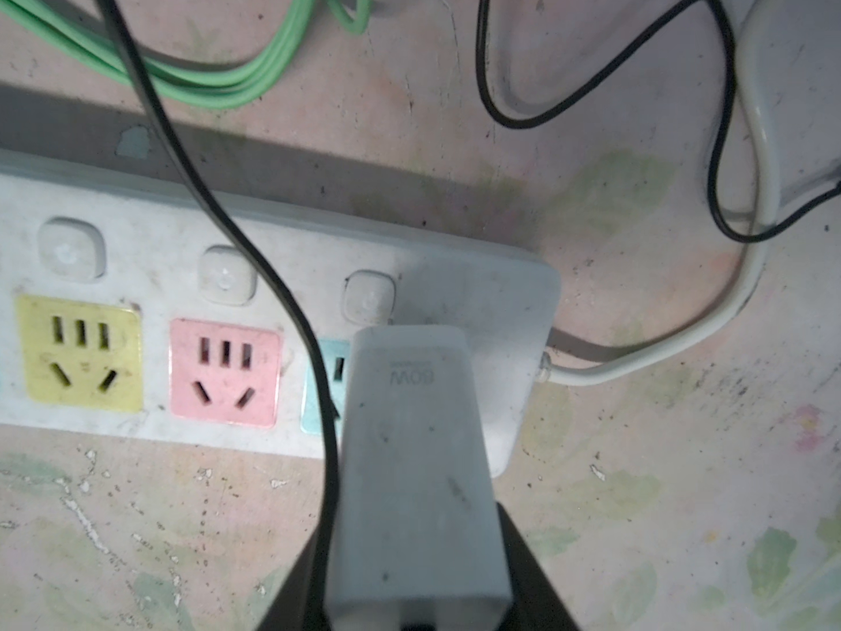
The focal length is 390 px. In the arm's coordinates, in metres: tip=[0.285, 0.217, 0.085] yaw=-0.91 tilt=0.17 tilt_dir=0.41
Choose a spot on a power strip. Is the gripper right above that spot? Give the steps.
Power strip: pixel (55, 297)
Going straight down, the gripper lands at: (397, 374)
Error right in the image ≈ -0.099 m
Error up in the image ≈ 0.043 m
Image right, in the arm's axes = (cos(yaw), sin(yaw)) = (cos(-0.91), sin(-0.91)) = (0.614, -0.790)
Image up, in the arm's axes = (-sin(yaw), cos(yaw)) = (0.790, 0.614)
Move = error right × image right + error up × image up = -0.099 × (0.614, -0.790) + 0.043 × (0.790, 0.614) = (-0.027, 0.105) m
Goal = tip + move = (0.285, 0.217) + (-0.027, 0.105) = (0.258, 0.322) m
Length of the move = √((-0.027)² + 0.105²) = 0.108 m
Lined up (within 0.02 m)? 0.108 ≥ 0.02, so no
